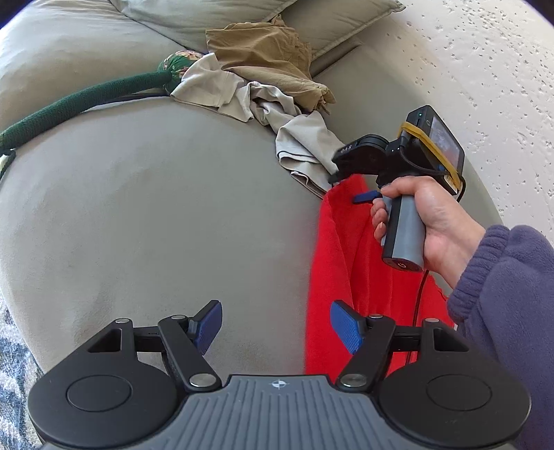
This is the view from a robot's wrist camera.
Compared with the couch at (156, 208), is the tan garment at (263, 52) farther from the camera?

Yes.

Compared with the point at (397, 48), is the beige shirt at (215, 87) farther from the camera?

No.

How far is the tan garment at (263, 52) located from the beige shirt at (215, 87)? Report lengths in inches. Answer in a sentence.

The beige shirt at (215, 87) lies at a distance from the tan garment at (263, 52) of about 6.1 in.

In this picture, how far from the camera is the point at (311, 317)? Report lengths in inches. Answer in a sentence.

In camera coordinates, the point at (311, 317) has a depth of 9.2 in.

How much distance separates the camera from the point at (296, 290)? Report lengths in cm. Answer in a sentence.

The depth of the point at (296, 290) is 24.9 cm.

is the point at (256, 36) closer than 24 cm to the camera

No.

